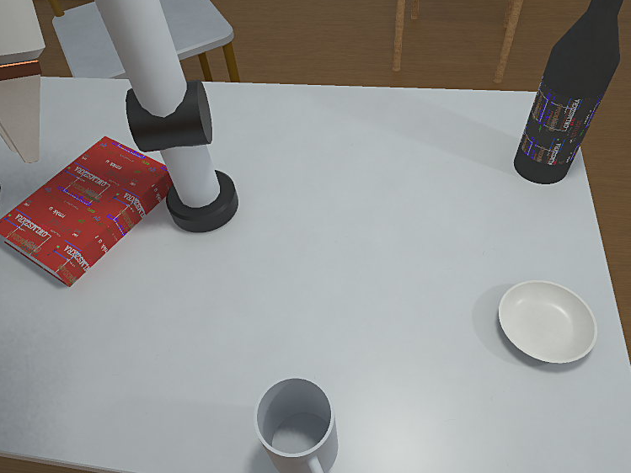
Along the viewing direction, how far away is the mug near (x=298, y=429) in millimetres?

~540 mm

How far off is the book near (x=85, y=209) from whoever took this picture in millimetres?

~717 mm

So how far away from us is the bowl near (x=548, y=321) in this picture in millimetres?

~597 mm

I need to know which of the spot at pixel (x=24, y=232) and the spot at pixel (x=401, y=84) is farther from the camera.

the spot at pixel (x=401, y=84)

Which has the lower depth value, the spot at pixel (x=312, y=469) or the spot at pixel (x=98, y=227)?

the spot at pixel (x=312, y=469)

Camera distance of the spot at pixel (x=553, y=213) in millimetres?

~700 mm

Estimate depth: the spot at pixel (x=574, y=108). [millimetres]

~625 mm

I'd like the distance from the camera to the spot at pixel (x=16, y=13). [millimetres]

~208 mm

